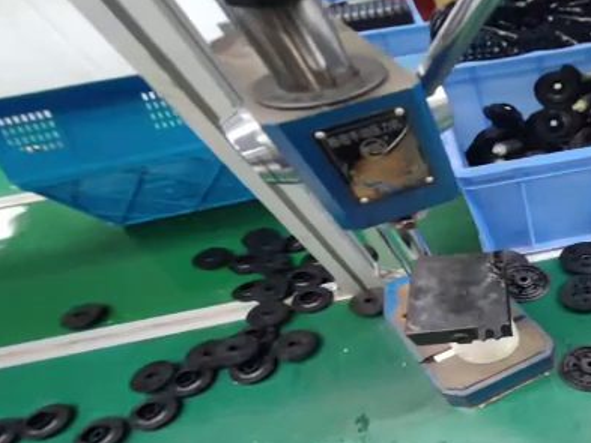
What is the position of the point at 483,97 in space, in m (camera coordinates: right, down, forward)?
(0.253, -0.246, 0.712)

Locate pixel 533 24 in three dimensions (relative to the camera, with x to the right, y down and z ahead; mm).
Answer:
(362, -431, 789)

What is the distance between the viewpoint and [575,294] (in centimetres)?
44.7

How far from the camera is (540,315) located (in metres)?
0.453

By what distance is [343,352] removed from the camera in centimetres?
54.5

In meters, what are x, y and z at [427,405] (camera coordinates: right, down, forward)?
(0.105, 0.231, 0.435)

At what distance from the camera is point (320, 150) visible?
226 millimetres

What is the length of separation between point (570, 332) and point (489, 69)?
51.8 centimetres

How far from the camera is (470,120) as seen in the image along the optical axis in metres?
0.729

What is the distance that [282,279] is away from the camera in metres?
0.668

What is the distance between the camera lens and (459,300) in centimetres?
33.7

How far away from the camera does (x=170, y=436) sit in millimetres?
549

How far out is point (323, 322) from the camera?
592 mm
